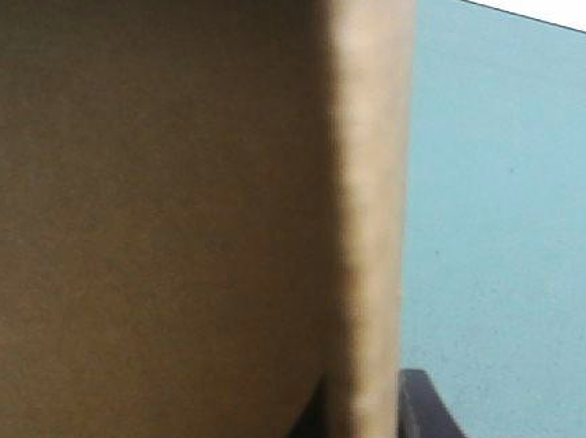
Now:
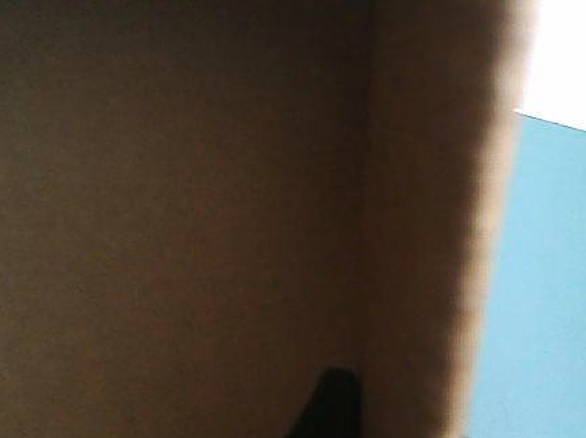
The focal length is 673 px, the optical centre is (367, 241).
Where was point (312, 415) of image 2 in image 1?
on the gripper
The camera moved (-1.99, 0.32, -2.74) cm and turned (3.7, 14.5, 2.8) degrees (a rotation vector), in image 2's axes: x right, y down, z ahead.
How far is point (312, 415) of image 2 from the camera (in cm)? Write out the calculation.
Match in image 1: it moves with the camera, so can't triangulate
Estimated depth ≈ 9.9 cm
